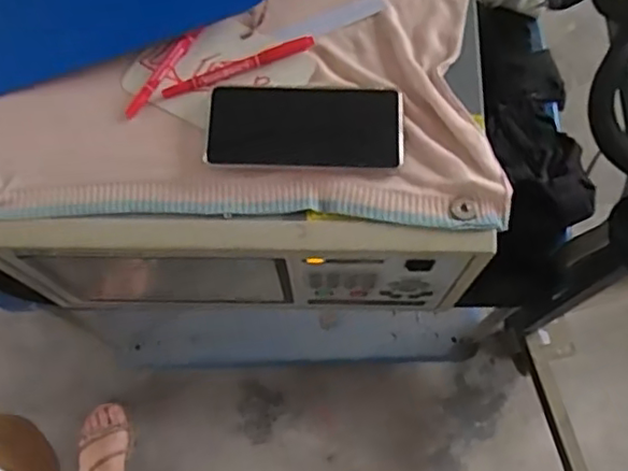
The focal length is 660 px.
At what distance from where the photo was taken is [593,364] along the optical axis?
1.306m

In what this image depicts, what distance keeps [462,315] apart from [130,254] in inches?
31.85

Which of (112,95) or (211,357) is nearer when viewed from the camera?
(112,95)

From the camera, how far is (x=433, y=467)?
126.6 cm

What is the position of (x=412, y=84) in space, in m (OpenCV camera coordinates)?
(0.082, -0.126, 0.549)

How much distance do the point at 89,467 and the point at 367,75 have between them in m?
0.978

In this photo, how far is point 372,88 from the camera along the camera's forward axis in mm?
542

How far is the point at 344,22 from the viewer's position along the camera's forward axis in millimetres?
577

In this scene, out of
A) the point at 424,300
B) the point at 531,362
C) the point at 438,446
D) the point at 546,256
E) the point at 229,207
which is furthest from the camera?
the point at 438,446

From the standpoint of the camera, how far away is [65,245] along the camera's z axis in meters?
0.527

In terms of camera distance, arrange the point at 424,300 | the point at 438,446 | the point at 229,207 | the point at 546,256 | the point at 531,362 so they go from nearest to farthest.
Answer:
1. the point at 229,207
2. the point at 424,300
3. the point at 546,256
4. the point at 531,362
5. the point at 438,446

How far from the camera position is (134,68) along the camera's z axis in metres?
0.552

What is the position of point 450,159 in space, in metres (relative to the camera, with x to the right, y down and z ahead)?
(0.109, -0.061, 0.530)

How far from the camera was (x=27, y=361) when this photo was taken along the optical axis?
1.294 meters

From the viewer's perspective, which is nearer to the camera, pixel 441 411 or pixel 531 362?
pixel 531 362

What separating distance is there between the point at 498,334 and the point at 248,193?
36.67 inches

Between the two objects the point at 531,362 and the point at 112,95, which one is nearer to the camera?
the point at 112,95

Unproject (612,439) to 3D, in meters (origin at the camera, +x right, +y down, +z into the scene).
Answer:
(0.584, 0.399, 1.291)

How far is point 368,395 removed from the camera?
4.271 feet

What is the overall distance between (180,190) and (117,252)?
7.2 cm

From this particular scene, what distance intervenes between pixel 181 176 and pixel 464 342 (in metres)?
0.819

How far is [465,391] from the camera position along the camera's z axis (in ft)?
4.247

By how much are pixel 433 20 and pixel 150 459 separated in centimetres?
101.6
